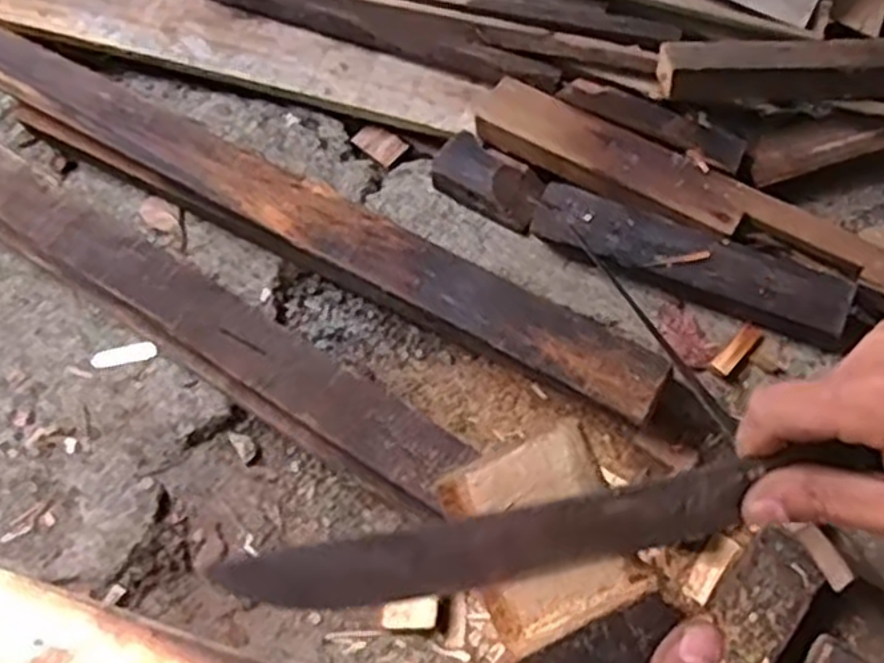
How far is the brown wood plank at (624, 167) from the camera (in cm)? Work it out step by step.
Edge pixels: (476, 101), (740, 222)
Real size ≈ 29.0 cm
Apparent size = √((740 - 476)² + (222 - 101)²) = 290 px
Focal length ≈ 930 px
Depth = focal length · real size / apparent size = 930 · 29.0 / 290 = 93.0 cm
